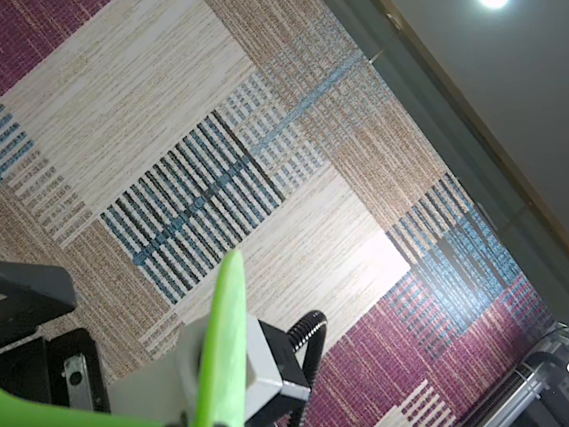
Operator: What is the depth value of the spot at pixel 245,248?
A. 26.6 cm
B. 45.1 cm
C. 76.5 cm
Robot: C
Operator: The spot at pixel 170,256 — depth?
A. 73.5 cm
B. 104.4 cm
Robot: A
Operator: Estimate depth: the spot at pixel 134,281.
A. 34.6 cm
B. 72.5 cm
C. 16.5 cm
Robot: B
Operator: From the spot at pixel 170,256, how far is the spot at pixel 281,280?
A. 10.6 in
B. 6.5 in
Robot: B
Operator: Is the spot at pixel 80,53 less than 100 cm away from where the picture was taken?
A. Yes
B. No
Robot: A
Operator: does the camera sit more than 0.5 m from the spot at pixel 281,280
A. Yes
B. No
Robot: A
